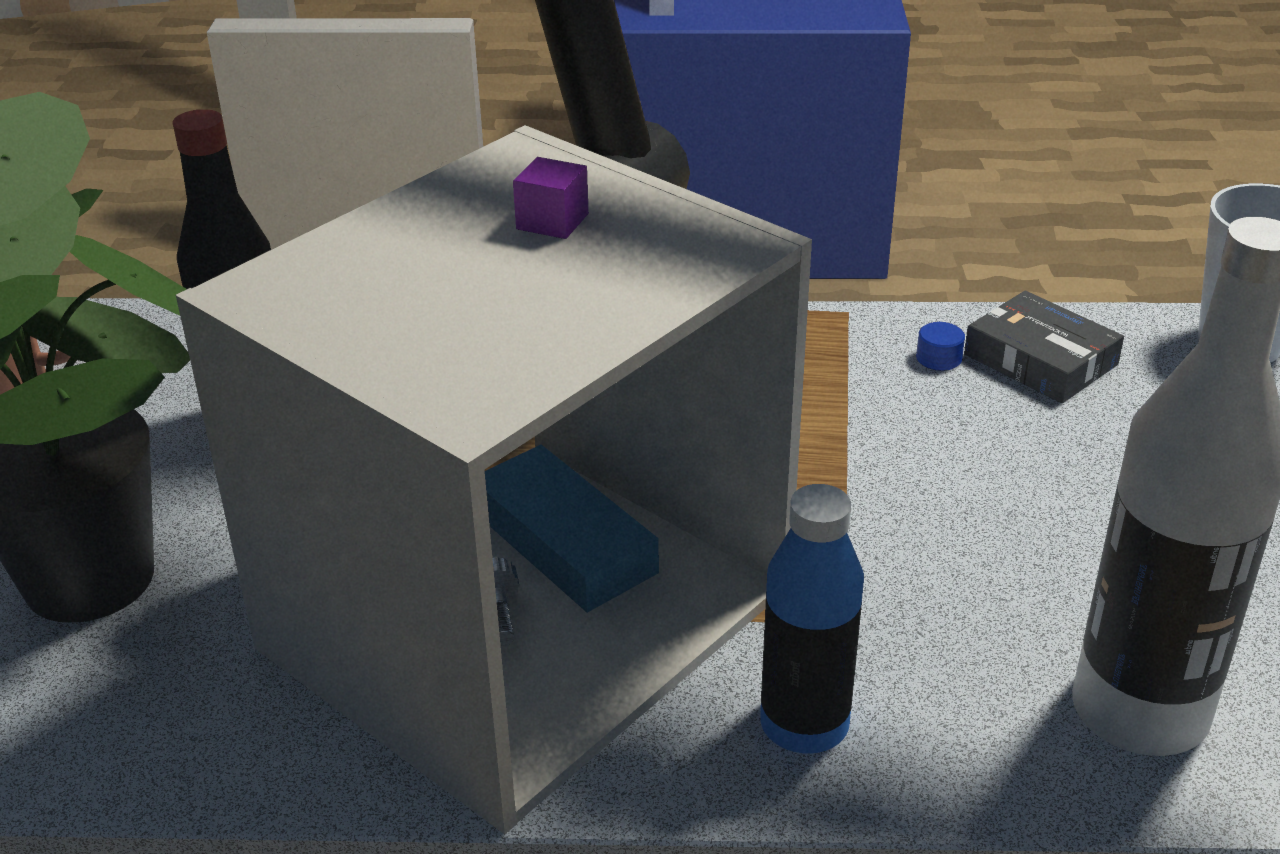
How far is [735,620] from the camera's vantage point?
3.008 ft

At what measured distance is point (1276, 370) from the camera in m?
1.13

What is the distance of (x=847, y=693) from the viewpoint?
83.2 centimetres

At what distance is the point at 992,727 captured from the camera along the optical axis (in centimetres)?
86.0

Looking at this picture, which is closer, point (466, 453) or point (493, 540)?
point (466, 453)

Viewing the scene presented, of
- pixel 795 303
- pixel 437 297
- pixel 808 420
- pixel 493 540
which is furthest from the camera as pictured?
pixel 808 420

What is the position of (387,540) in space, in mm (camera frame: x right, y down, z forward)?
(-120, 54, 740)

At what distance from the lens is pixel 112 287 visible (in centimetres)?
272.8

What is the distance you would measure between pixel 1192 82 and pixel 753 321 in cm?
282.2

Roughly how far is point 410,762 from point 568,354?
261mm

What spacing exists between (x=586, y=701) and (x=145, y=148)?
2.59 metres

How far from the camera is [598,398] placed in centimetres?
97.8

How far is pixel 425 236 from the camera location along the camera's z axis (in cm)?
81.4

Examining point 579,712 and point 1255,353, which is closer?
point 1255,353

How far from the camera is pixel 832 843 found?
0.80 m

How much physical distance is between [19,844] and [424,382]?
1.135 feet

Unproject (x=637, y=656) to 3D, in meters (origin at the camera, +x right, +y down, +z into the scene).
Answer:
(-0.001, 0.132, 0.894)
